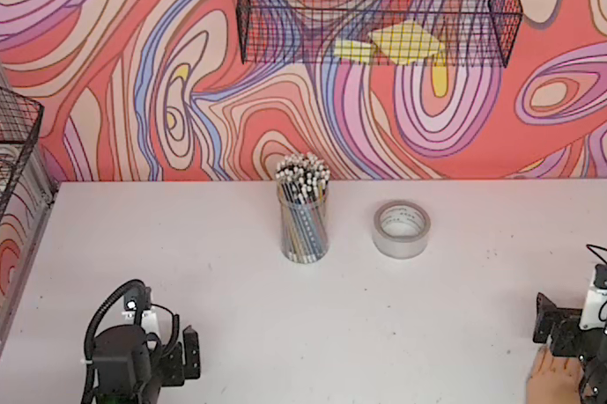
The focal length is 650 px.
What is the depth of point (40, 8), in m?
0.990
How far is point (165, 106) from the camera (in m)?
1.142
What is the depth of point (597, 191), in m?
1.267
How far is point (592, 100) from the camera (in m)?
1.146
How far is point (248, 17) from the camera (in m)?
0.941
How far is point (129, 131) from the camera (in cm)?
118.3
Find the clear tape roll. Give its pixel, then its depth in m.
(399, 228), 1.151 m
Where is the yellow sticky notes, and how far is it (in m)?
(401, 42), 0.932 m
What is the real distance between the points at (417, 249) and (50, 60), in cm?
69.1
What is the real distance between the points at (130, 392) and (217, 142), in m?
0.590
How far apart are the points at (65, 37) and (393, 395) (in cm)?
76.3
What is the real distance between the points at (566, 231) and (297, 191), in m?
0.510
